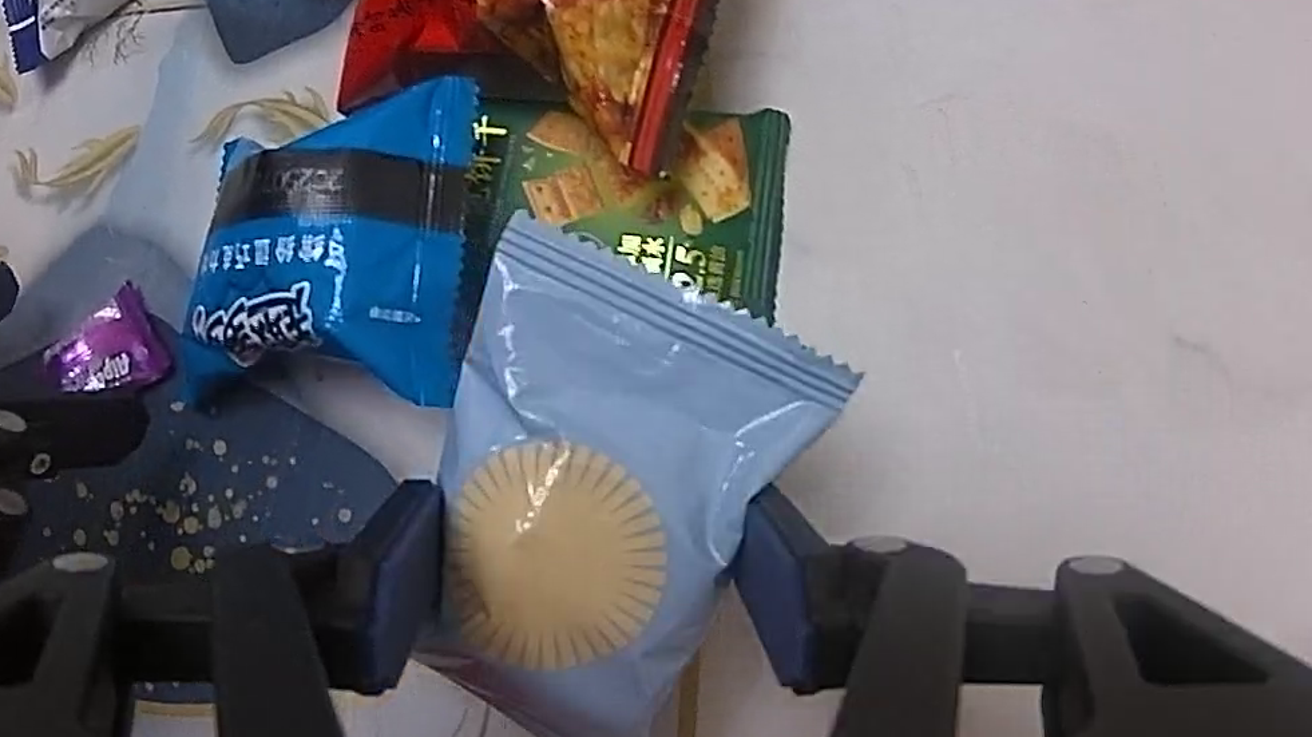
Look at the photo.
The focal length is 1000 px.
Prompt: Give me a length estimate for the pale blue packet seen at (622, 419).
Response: 67 mm

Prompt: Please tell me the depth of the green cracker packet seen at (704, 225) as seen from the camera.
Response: 212 mm

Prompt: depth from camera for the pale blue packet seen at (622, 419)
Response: 140 mm

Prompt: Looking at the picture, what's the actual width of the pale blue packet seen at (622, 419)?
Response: 46 mm

